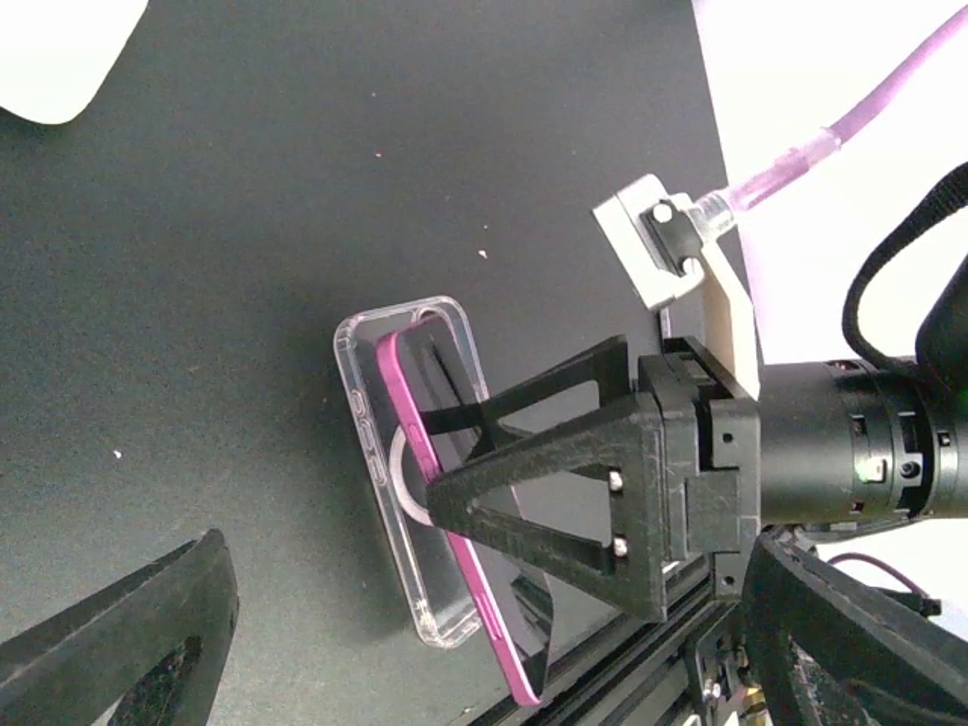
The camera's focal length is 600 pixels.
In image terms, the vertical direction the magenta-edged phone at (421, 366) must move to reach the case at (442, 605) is down.
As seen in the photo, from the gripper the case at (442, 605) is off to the left.
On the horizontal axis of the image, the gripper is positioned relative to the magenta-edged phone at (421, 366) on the right.
